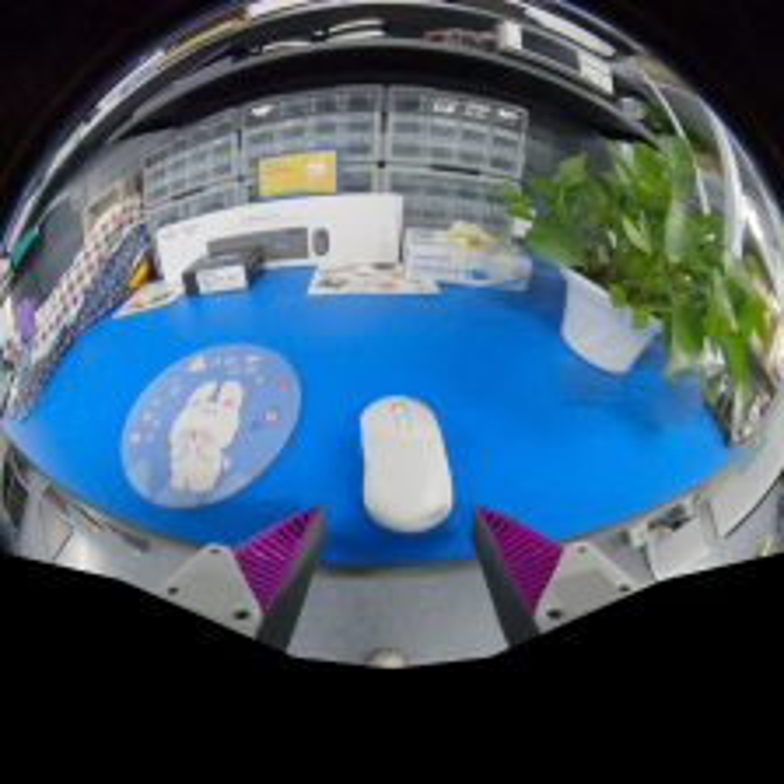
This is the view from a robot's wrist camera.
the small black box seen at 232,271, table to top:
5.2 cm
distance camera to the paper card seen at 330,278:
48.7 cm
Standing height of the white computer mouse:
3.0 cm
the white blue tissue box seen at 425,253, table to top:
6.7 cm
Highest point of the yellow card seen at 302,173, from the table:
21.6 cm
